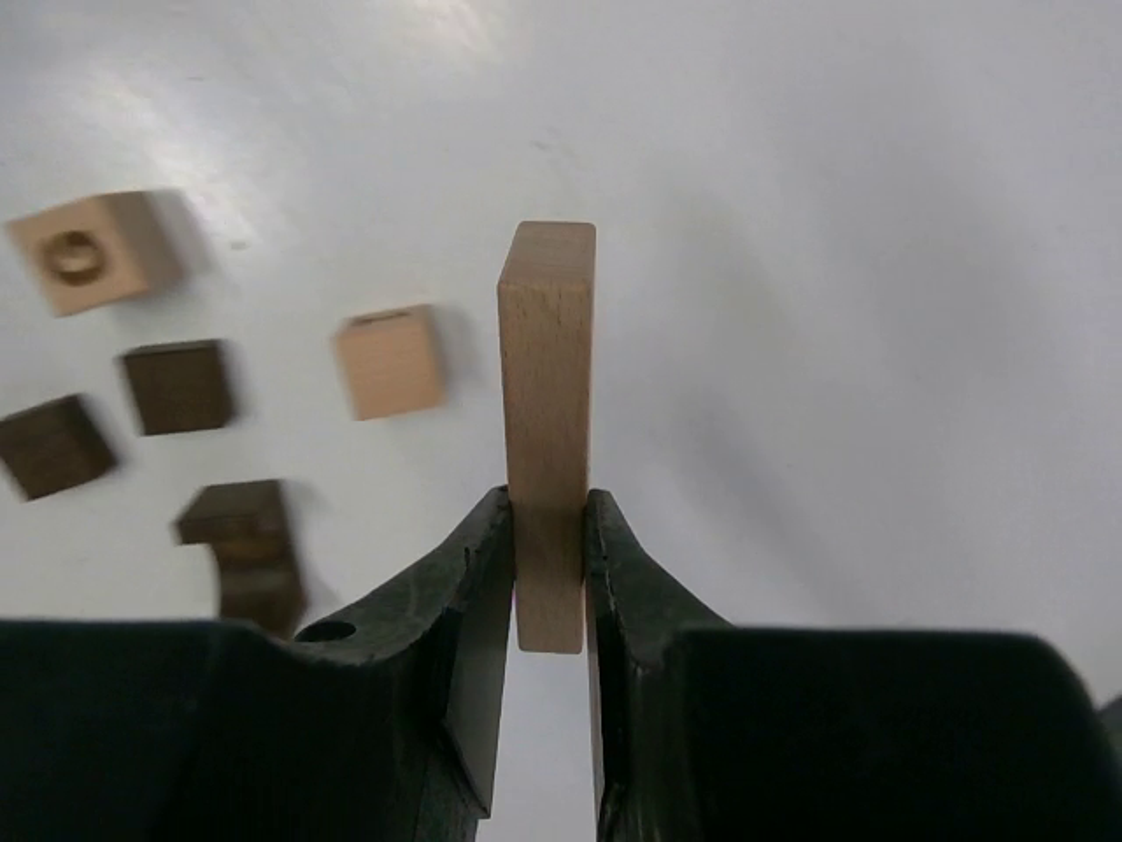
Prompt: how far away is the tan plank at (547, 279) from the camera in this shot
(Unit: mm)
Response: 112 millimeters

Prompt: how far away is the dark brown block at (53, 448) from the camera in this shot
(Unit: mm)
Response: 239 millimeters

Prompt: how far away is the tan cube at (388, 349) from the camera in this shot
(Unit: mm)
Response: 226 millimeters

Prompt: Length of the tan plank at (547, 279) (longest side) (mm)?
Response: 93 millimeters

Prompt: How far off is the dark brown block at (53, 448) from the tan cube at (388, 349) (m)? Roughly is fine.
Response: 0.13 meters

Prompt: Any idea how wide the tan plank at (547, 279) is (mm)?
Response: 15 millimeters

